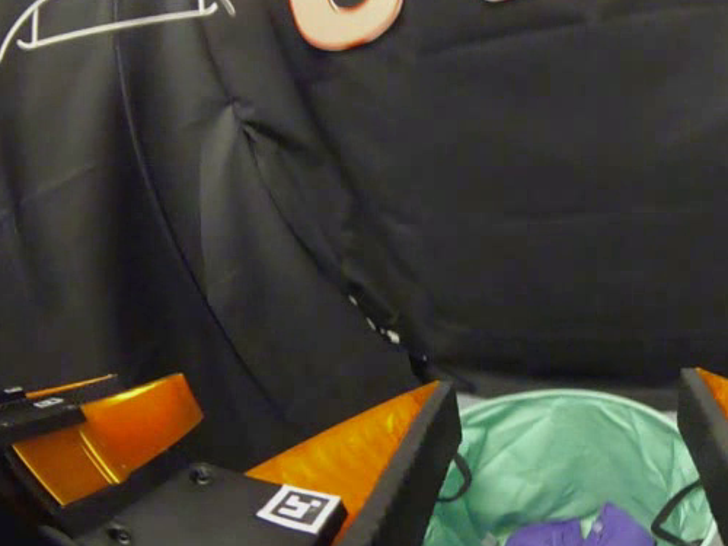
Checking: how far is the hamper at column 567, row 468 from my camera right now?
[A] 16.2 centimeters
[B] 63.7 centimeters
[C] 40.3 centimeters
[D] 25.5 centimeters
B

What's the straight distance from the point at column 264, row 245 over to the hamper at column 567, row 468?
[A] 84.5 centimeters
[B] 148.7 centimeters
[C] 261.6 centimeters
A

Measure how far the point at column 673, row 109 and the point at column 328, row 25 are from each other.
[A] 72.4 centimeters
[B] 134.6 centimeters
A

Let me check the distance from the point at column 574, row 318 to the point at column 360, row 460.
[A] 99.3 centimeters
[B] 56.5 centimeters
A

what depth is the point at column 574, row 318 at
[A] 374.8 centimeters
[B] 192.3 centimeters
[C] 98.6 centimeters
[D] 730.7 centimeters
C

